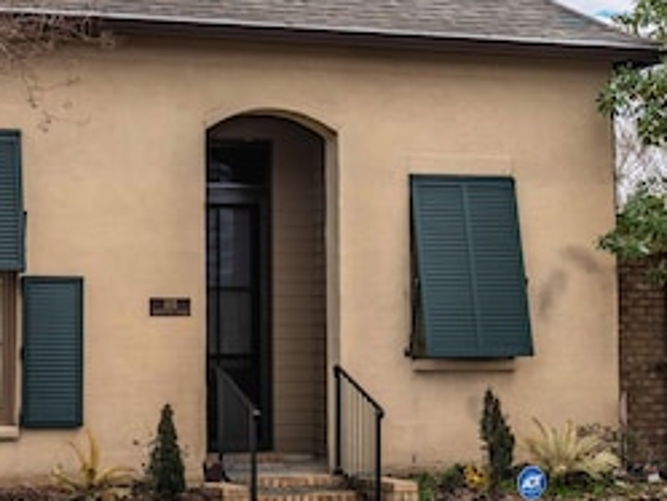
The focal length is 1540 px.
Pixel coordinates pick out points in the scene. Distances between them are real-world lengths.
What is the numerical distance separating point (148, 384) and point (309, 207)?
8.53ft

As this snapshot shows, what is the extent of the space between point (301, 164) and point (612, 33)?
3.13m

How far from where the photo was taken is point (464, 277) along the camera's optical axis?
13.9 meters

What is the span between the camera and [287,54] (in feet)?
44.7

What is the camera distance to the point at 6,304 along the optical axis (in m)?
12.7

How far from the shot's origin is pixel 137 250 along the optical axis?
515 inches

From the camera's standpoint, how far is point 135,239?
42.9 ft

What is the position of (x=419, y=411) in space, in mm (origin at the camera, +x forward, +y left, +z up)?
(13890, -758, -1436)

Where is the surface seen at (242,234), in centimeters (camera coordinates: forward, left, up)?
(1466, 87, 15)

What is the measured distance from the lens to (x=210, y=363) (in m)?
14.4

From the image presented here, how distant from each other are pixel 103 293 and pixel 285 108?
2307 mm

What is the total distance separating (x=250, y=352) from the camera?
574 inches

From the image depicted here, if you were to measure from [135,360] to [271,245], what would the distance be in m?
2.10

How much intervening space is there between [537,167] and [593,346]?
1.75 m

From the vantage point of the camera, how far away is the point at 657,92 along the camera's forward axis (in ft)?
46.2

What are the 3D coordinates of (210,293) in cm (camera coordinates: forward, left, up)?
(1444, 116, -40)

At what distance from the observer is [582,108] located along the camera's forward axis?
577 inches

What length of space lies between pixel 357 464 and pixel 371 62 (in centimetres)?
359
